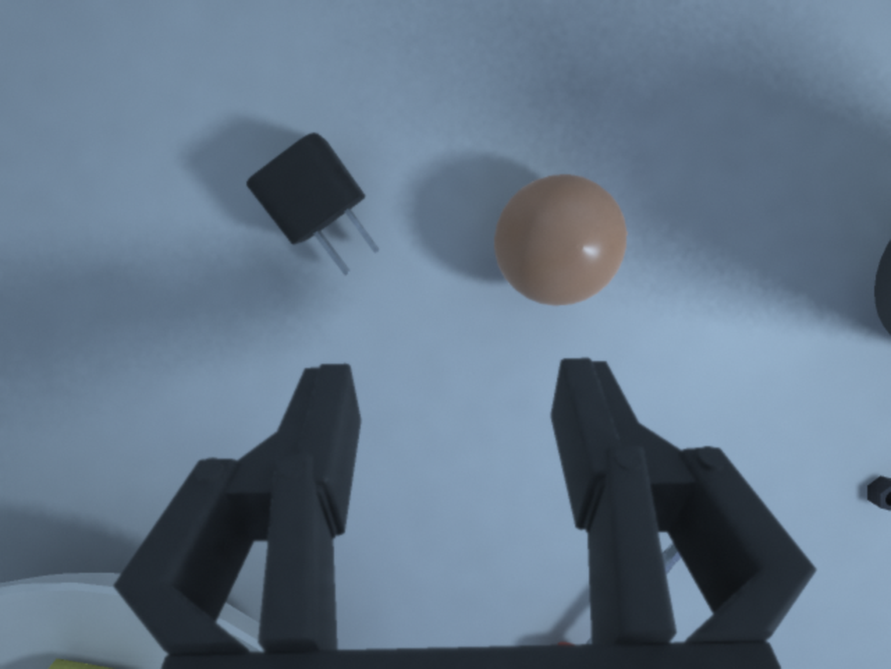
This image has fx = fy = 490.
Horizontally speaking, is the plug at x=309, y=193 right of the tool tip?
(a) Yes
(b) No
(b) No
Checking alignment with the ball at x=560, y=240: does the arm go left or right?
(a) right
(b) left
(a) right
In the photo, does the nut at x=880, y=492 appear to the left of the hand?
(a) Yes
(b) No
(b) No
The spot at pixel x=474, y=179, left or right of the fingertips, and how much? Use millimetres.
9 mm right
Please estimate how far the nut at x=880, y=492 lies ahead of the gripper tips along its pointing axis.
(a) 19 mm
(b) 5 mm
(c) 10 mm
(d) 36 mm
(d) 36 mm
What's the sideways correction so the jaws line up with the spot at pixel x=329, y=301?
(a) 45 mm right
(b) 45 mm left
(b) 45 mm left
